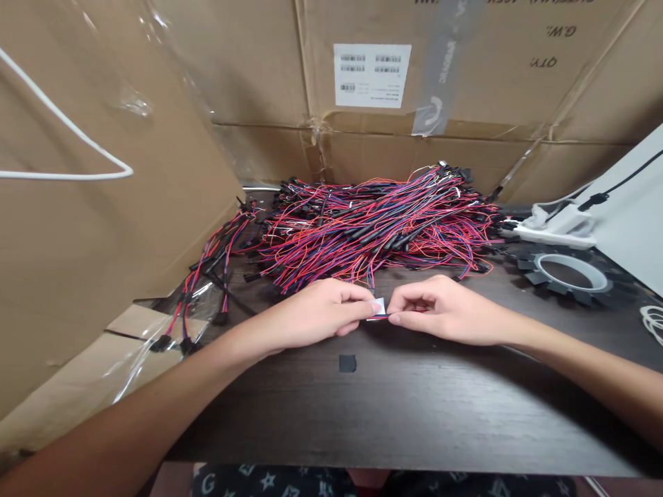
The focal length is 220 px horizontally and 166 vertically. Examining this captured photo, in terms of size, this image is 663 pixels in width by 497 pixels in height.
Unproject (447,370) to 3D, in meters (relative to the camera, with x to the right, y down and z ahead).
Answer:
(0.117, 0.164, 0.207)

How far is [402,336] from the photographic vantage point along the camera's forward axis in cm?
23.8

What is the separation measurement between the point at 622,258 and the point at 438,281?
1.304ft

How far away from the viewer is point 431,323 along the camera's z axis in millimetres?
177

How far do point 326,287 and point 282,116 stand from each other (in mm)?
392

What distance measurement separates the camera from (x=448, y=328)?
167mm

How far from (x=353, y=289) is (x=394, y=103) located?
1.187ft

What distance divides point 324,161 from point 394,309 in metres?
0.39

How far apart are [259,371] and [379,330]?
134 mm

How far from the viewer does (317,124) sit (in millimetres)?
367

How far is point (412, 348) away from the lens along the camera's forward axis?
0.746 ft

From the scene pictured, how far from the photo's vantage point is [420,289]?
19.4 cm

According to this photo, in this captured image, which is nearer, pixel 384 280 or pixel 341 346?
pixel 341 346

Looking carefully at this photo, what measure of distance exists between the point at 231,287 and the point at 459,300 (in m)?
0.29

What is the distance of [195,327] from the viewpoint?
10.85 inches

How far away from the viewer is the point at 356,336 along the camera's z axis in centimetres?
24.2

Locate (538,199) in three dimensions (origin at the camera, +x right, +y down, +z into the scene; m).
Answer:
(0.425, -0.133, 0.398)

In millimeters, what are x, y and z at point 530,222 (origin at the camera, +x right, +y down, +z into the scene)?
(347, -59, 340)

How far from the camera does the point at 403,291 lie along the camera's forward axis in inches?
8.05

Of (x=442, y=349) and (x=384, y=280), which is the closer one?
(x=442, y=349)
